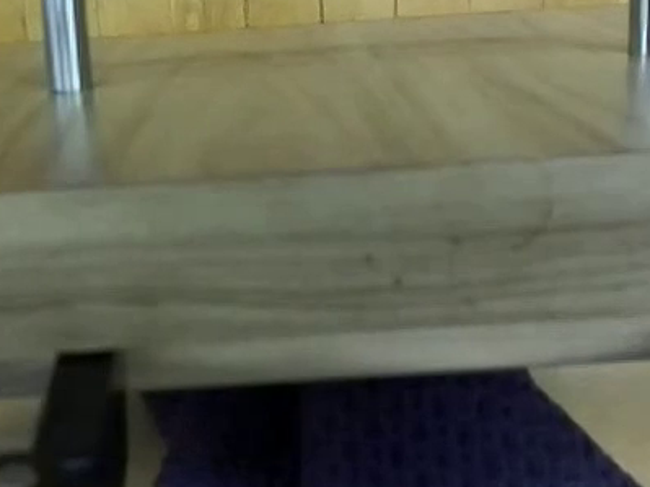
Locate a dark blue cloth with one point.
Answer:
(424, 479)

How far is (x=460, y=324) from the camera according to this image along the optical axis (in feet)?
0.487

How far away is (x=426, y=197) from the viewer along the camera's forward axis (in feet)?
0.474

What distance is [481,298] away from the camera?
0.485 ft

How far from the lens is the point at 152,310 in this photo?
0.145 meters

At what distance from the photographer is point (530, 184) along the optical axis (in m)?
0.145

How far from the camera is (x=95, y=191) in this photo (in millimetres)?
141

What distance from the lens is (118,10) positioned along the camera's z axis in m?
0.943

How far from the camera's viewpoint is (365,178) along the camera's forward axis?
143mm
